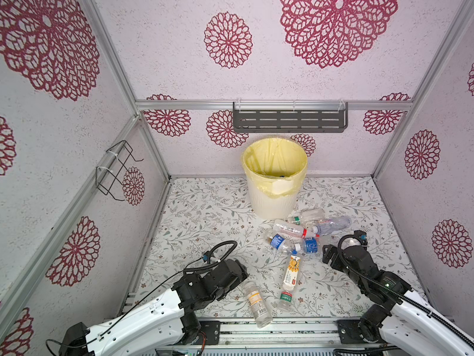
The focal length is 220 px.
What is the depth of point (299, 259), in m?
0.861
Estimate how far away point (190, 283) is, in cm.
54.9
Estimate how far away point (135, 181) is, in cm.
98.5
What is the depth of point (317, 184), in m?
1.205
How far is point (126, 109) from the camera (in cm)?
92.0
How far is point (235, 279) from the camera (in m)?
0.606
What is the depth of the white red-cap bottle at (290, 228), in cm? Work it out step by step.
Physical span ≈ 15.3 cm
Edges: (273, 223), (307, 232)
Apparent span = √((307 - 273)² + (232 - 223)²) = 35 px
Distance = focal length · physical span / apparent span = 220 · 15.3 / 35 = 96.2 cm
